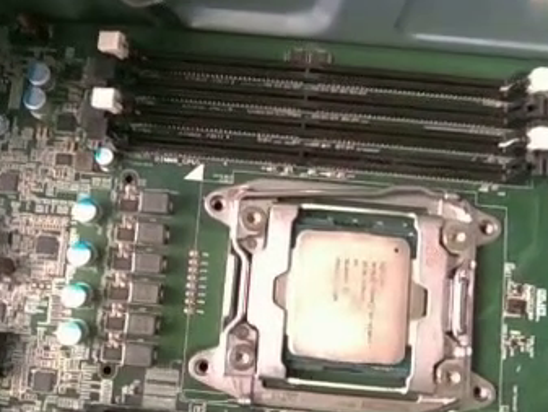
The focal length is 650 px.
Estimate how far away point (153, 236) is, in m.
0.218
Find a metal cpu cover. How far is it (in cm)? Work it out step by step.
Pixel: (355, 298)
Edges: (227, 292), (472, 306)
Apparent size = √((472 - 227)² + (306 - 292)²) = 245 px
Physical size ≈ 8.2 cm
Depth = focal length · physical size / apparent size = 650 · 8.2 / 245 = 21.8 cm
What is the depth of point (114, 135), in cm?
21.6
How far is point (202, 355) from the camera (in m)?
0.217
